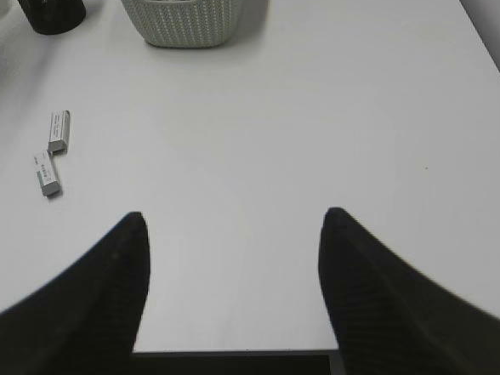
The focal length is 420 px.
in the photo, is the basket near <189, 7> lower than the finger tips no
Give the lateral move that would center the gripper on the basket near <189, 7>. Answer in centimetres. left: 4.5 cm
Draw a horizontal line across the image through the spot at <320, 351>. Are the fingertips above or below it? above
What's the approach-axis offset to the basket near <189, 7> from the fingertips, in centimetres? about 39.9 cm
